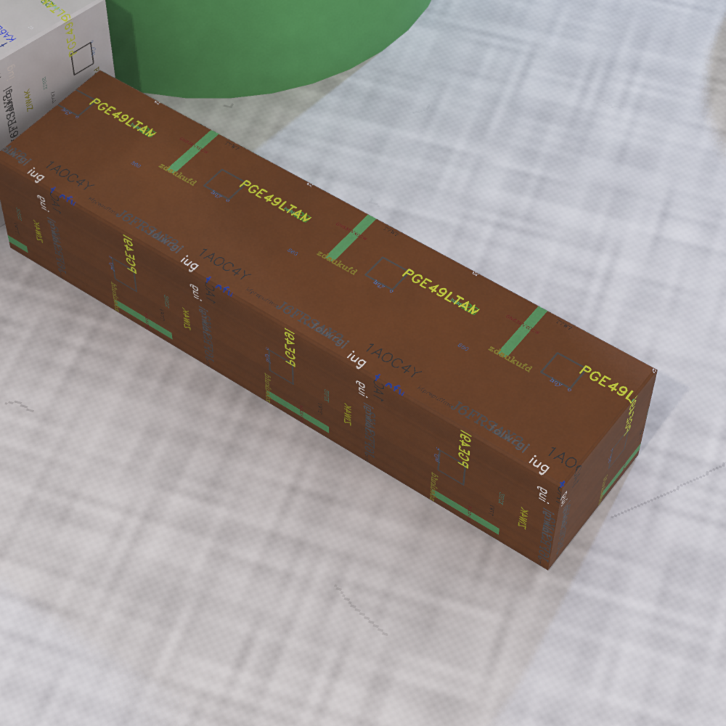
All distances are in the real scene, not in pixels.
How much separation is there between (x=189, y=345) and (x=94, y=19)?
102 millimetres

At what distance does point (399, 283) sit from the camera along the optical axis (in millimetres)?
485

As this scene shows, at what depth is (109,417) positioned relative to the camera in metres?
0.505

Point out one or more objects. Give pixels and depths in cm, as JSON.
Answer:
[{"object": "box", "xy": [329, 314], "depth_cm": 47.8}]

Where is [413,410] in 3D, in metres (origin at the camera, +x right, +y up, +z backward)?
(0.013, -0.012, -0.463)

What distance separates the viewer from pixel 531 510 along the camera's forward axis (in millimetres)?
460

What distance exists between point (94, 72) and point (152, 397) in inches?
4.15

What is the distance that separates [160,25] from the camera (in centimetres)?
56.4

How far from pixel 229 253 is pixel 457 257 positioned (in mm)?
86

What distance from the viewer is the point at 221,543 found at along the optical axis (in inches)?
18.85

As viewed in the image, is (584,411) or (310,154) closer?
(584,411)

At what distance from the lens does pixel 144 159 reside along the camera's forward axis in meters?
0.514

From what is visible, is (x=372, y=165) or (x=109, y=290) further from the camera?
(x=372, y=165)

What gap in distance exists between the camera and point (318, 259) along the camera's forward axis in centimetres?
49.0

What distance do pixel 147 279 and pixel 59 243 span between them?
0.035 metres

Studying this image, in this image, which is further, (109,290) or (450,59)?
(450,59)

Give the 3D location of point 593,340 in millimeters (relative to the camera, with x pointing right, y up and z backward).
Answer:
(62, 6, -473)

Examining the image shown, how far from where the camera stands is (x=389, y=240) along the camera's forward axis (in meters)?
0.495
